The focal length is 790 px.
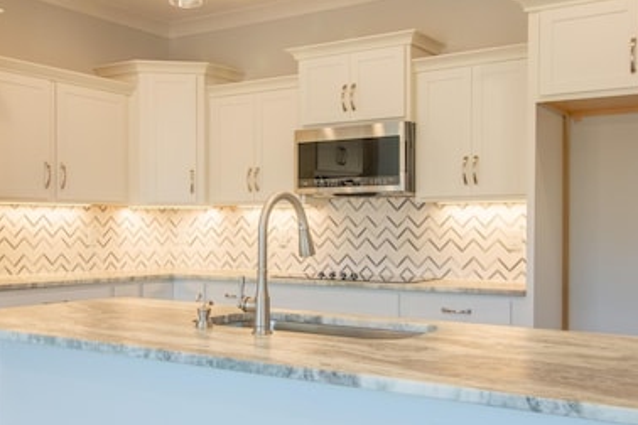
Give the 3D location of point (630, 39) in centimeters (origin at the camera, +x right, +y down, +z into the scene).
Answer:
(140, -78, 366)

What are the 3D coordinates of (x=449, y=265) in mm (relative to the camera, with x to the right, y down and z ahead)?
(777, 318, 4754)

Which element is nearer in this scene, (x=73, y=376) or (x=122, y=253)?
(x=73, y=376)

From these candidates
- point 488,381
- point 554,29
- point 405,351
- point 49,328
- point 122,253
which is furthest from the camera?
point 122,253

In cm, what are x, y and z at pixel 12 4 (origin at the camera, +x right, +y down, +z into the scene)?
(-187, -127, 484)

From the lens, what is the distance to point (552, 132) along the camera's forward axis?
163 inches

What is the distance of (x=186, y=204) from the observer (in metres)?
5.31

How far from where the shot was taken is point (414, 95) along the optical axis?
4559mm

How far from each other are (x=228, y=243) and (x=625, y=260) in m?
2.66

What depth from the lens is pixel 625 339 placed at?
2.12 m

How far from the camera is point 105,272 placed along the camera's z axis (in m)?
5.25

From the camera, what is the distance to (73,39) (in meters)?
5.24

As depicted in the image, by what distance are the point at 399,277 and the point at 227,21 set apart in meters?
2.22

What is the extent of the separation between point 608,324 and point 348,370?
299 centimetres

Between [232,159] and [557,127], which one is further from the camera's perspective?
[232,159]

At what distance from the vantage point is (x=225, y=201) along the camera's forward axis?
5.31 meters

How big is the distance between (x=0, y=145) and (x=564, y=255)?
3.15 metres

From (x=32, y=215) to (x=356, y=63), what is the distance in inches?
87.0

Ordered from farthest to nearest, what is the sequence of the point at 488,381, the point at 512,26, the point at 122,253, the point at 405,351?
the point at 122,253 > the point at 512,26 > the point at 405,351 > the point at 488,381

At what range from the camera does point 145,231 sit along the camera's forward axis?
568 centimetres

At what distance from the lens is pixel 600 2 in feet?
12.3

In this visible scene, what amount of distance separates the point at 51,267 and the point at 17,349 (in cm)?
249

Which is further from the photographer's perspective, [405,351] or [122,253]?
[122,253]
